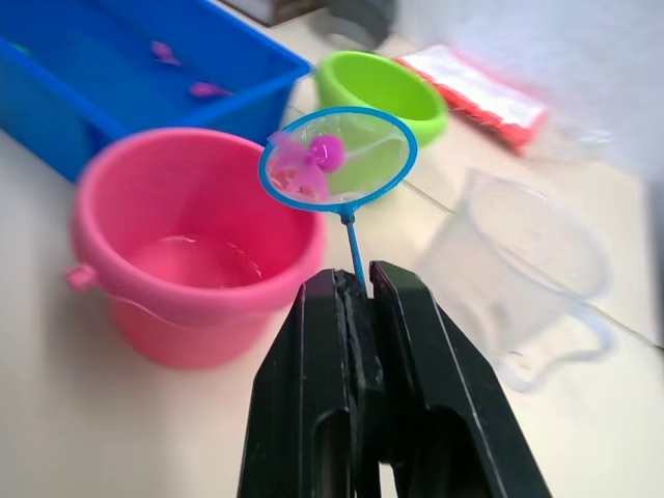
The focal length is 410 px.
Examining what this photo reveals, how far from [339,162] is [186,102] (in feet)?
0.77

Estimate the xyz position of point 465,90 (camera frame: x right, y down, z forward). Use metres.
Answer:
(0.184, -0.212, 0.561)

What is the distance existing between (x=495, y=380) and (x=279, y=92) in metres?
0.31

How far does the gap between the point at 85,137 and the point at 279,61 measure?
0.595 ft

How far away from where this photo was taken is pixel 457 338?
0.07 m

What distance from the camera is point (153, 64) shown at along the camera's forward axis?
15.01 inches

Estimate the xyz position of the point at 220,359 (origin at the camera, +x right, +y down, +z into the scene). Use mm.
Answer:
(-61, 63, 221)

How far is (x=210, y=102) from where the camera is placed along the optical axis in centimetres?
37.9

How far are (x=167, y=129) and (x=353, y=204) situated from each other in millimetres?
102

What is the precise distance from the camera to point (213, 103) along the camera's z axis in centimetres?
38.0

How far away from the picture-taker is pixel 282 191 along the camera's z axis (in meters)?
0.18

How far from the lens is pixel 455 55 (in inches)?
25.56

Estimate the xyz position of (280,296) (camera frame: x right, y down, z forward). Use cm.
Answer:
(-2.2, 2.2, 17.2)

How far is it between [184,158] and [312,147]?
0.230 feet

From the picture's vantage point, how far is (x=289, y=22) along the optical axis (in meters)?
0.58

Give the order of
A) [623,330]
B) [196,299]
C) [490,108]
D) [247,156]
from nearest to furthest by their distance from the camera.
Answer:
[196,299], [247,156], [623,330], [490,108]

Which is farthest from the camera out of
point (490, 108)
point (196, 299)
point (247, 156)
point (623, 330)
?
point (490, 108)

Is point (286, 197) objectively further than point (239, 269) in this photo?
No

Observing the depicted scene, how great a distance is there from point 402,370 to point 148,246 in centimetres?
21.3

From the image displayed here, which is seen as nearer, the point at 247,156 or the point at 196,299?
the point at 196,299

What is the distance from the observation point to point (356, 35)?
0.59 metres

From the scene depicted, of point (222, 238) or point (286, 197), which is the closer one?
point (286, 197)

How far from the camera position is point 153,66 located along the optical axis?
379mm
